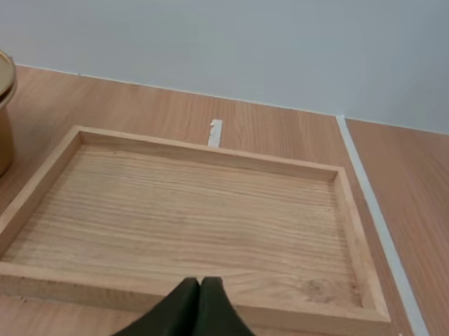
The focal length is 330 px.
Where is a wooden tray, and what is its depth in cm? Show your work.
Location: (124, 215)
Edge pixels: (8, 206), (369, 252)
Size in pixels = sqrt((369 - 8)^2 + (252 - 206)^2) = 364 px
Actual size ≈ 25.8 cm
Distance = focal length * actual size / size in pixels = 330 * 25.8 / 364 = 23.4 cm
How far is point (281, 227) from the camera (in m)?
0.266
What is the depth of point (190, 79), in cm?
41.6
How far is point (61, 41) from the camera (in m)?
0.389
